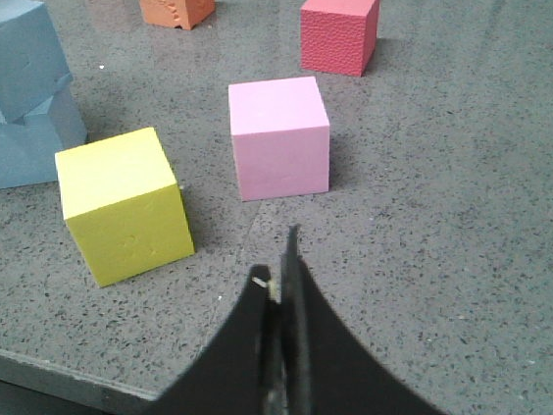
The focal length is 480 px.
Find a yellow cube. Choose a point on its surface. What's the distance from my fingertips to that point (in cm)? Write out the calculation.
Where the fingertips would meet: at (283, 300), depth ≈ 11.7 cm
Yellow cube: at (124, 214), depth ≈ 26.5 cm
Ahead = object depth − fingertip depth = 26.5 − 11.7 = 14.8 cm
Right of the fingertips ≈ -8.3 cm
Down from the fingertips ≈ -0.7 cm
Straight-line distance = √(ahead² + right² + down²) = √(14.8² + (-8.3)² + (-0.7)²) = 17.0 cm
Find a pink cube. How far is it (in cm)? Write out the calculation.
Location: (278, 120)
Edges: (274, 80), (287, 195)
Size in the image = √((287 − 274)² + (195 − 80)²) = 116 px
Physical size ≈ 8.1 cm
Distance = focal length × physical size ÷ size in the image = 480 × 8.1 ÷ 116 = 33.5 cm
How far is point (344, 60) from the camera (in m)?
0.449
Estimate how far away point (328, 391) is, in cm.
6.5
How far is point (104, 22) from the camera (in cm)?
57.9
